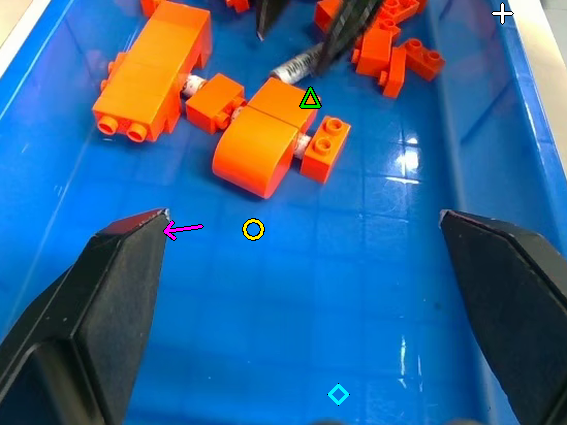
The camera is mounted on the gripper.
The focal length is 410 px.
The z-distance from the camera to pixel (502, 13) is 21.1 cm.
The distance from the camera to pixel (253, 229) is 19.6 cm.
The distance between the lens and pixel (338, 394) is 16.5 cm.
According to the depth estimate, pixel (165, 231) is 9.6 cm from the camera.
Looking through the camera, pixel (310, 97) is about 20.8 cm away.
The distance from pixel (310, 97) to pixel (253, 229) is 7.4 cm.
